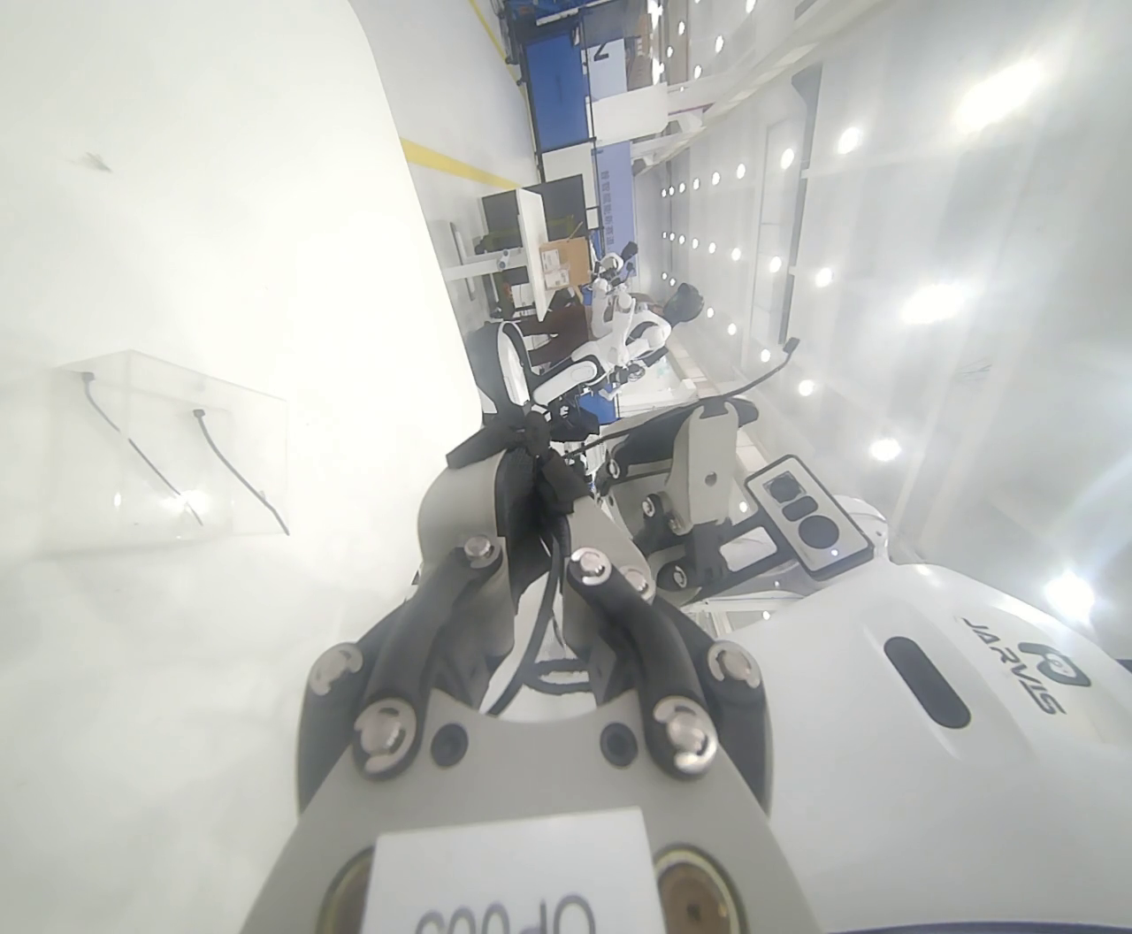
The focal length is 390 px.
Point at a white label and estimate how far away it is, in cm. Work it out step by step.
Pixel: (568, 874)
Edges: (372, 871), (653, 871)
Apparent span = 653 - 372 = 281 px
Actual span ≈ 3.4 cm
Depth = focal length * actual span / apparent span = 390 * 3.4 / 281 = 4.7 cm
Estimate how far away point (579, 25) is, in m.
4.639
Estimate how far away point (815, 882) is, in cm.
27.7
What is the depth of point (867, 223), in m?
3.893
